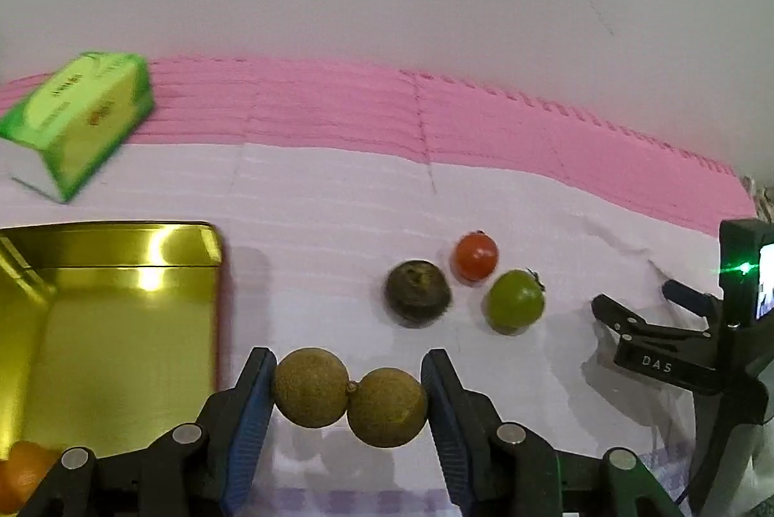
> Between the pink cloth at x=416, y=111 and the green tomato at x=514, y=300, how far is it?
About 22.1 centimeters, straight-line.
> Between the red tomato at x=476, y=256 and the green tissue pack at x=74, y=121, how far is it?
About 31.3 centimeters, straight-line.
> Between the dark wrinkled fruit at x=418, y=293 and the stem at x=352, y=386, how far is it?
About 12.6 centimeters, straight-line.
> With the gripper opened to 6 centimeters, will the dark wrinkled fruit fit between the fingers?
yes
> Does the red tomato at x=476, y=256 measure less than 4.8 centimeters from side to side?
yes
